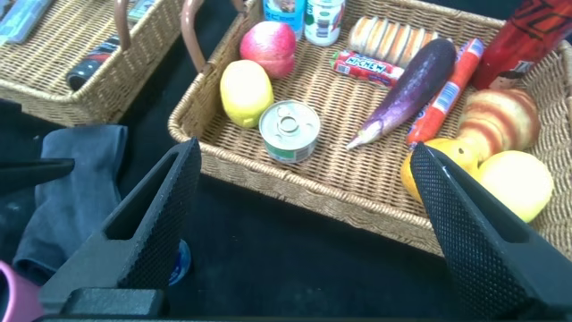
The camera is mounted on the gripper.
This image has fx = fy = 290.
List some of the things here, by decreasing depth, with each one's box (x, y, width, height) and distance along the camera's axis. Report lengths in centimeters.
wicker basket: [0, 0, 183, 126]; 39.7 cm
red sausage package: [331, 50, 73, 37]; 38.4 cm
pink peach: [240, 21, 56, 58]; 34.5 cm
red sausage package: [406, 38, 78, 110]; 33.7 cm
purple eggplant: [347, 38, 109, 111]; 33.2 cm
wicker basket: [168, 0, 404, 258]; 33.0 cm
yellow lemon: [220, 60, 53, 68]; 32.6 cm
silver tin can: [259, 100, 62, 64]; 32.0 cm
red bottle: [472, 0, 100, 89]; 30.7 cm
dark blue cloth: [13, 125, 114, 159]; 29.3 cm
yellow lemon: [479, 150, 75, 73]; 27.1 cm
yellow lemon: [400, 139, 78, 63]; 25.5 cm
pink cup: [0, 261, 43, 61]; 23.7 cm

